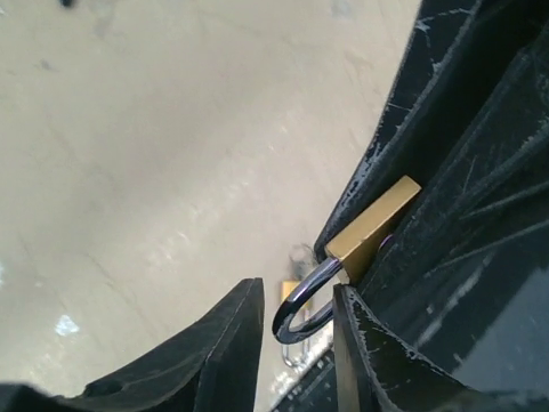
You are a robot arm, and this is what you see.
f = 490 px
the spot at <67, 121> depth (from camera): 46.2 cm
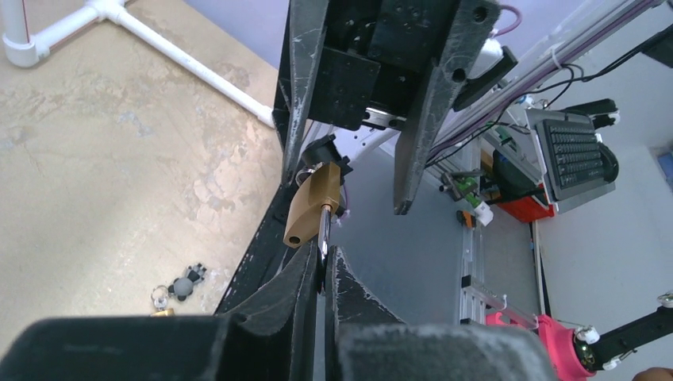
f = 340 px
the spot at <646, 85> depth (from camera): 206.8 cm
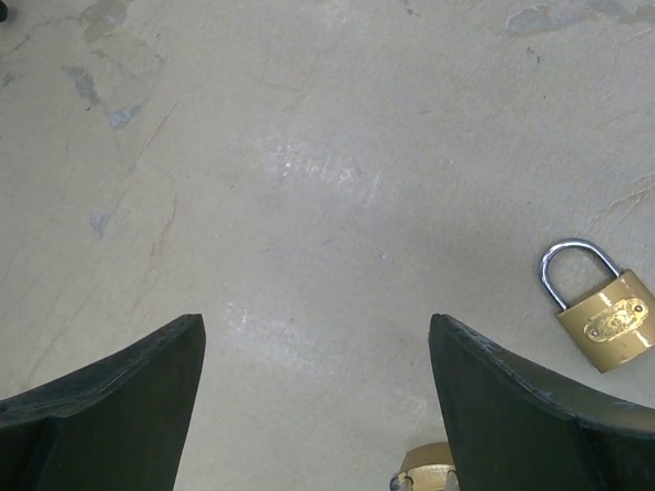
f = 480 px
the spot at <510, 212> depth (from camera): 23.1 cm
